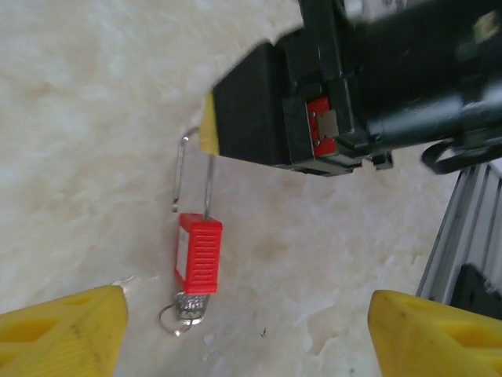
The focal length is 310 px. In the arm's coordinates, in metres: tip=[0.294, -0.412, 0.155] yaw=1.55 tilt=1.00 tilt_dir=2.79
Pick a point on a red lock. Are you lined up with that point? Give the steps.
Red lock: pixel (199, 233)
Where the gripper would land if it went straight down: (154, 324)
Gap right in the picture ≈ 0.012 m
Gap up in the picture ≈ 0.051 m
Picture right, in the arm's axes = (cos(yaw), sin(yaw)) = (cos(1.55), sin(1.55)) = (0.021, 1.000)
Picture up, in the arm's axes = (-sin(yaw), cos(yaw)) = (-1.000, 0.021)
Move = gap right × picture right + gap up × picture up = 0.012 × (0.021, 1.000) + 0.051 × (-1.000, 0.021) = (-0.051, 0.013) m
Target = tip + move = (0.294, -0.412) + (-0.051, 0.013) = (0.243, -0.399) m
Distance to move = √((-0.051)² + 0.013²) = 0.053 m
Lined up (within 0.02 m)? 0.053 ≥ 0.02, so no
